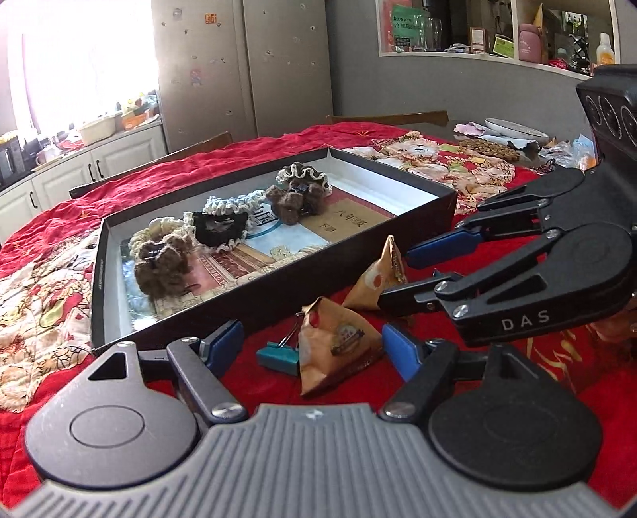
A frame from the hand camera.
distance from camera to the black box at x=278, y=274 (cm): 18
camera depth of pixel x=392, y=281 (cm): 18
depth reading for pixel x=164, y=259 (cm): 20
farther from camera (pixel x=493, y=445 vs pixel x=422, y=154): pixel x=422, y=154
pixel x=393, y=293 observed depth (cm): 17
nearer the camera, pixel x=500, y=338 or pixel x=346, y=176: pixel x=500, y=338
